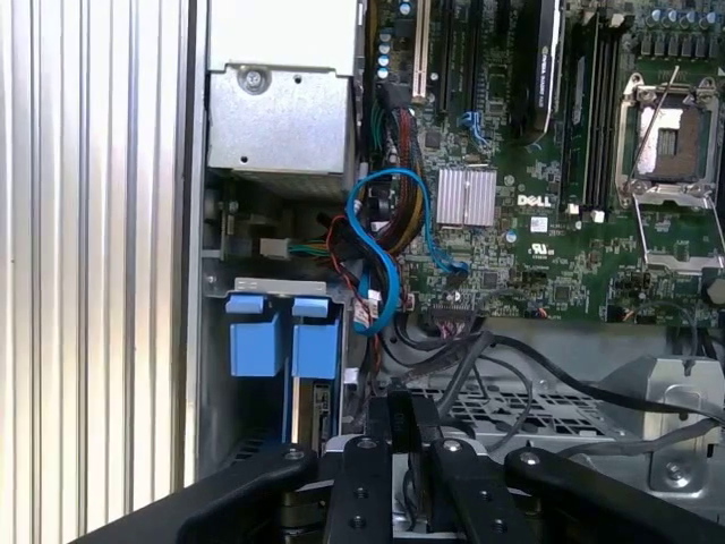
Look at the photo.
The range from the camera to pixel (537, 59) is 27 centimeters.
The range from the camera to pixel (91, 285) is 37 centimeters.
The range from the camera to pixel (648, 120) is 34 centimeters.
The range from the camera to pixel (701, 54) is 33 centimeters.
The range from the camera to pixel (651, 459) is 28 centimeters.
